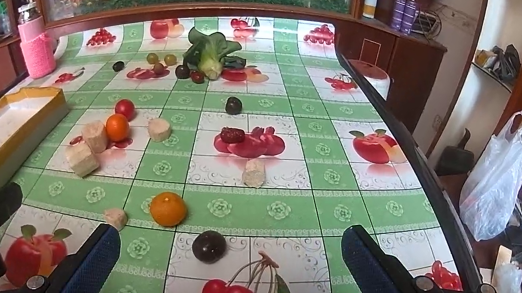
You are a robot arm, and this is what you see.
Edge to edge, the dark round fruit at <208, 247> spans 3 cm.
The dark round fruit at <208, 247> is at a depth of 20 cm.
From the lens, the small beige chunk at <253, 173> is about 26 cm away.
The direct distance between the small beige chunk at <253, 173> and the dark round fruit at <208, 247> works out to 9 cm.
